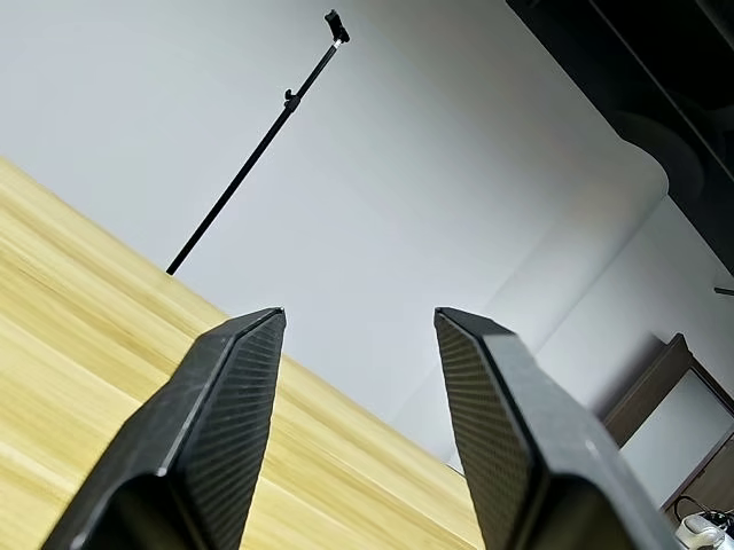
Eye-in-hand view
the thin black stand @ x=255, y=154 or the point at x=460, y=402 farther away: thin black stand @ x=255, y=154
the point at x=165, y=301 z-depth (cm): 63.5
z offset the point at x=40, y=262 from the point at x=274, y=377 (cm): 38.9
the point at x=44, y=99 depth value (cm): 136.5
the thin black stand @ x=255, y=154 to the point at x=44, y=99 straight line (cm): 127.5
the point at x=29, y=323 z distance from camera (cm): 37.9
